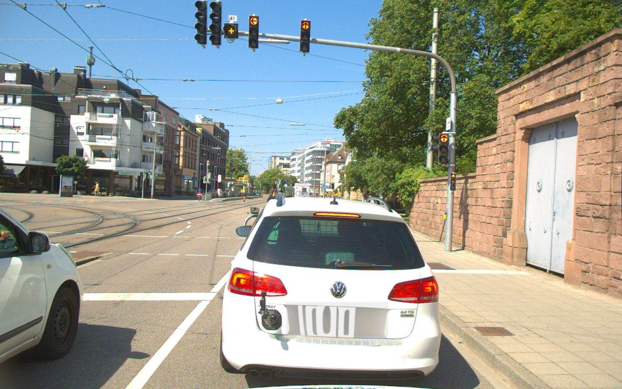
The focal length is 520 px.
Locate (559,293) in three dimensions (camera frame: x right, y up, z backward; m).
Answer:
(3.69, -1.47, -7.92)

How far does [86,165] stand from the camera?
2669 inches

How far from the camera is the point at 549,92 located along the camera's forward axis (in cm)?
1017

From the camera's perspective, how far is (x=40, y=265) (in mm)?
4243

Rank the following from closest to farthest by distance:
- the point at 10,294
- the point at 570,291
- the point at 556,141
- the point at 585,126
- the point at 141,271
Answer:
the point at 10,294, the point at 570,291, the point at 585,126, the point at 141,271, the point at 556,141

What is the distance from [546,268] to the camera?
10818mm

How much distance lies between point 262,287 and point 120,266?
23.6ft

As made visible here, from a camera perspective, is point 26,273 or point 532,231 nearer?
point 26,273

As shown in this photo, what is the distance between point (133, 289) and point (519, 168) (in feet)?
27.6

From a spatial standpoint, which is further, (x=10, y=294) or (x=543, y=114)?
(x=543, y=114)

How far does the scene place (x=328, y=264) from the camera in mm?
3661

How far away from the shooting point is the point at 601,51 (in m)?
8.42

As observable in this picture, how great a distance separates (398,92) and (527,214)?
1411 centimetres

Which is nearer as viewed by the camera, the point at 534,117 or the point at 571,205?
the point at 571,205

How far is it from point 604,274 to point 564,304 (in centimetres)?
159

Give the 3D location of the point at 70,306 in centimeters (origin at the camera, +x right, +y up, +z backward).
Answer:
(-227, -101, -483)

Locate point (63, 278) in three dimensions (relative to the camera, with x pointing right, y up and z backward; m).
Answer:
(-2.18, -0.71, -4.51)

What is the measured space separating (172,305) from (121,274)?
2.91m

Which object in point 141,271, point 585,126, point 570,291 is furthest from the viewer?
point 141,271

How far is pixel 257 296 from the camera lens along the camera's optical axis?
368cm

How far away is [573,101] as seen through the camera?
31.0 ft

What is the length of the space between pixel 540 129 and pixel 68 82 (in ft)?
235

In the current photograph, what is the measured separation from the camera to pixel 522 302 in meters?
7.17
